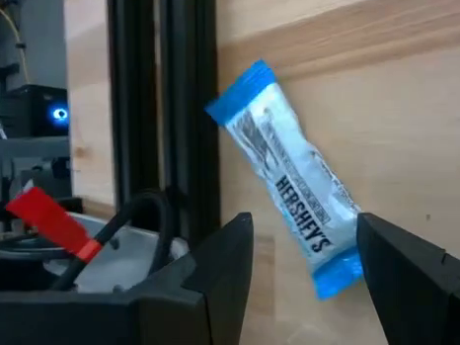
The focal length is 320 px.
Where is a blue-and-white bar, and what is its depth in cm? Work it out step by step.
Position in the image: (286, 195)
Endpoints: (235, 81), (356, 280)
Apparent span = √((356 − 235)² + (280 − 81)²) = 233 px
Real span ≈ 10.1 cm
Distance = focal length × real span ÷ apparent span = 320 × 10.1 ÷ 233 = 13.9 cm
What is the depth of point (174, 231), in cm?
16.2
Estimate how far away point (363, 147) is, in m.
0.12
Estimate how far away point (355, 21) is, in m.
0.12
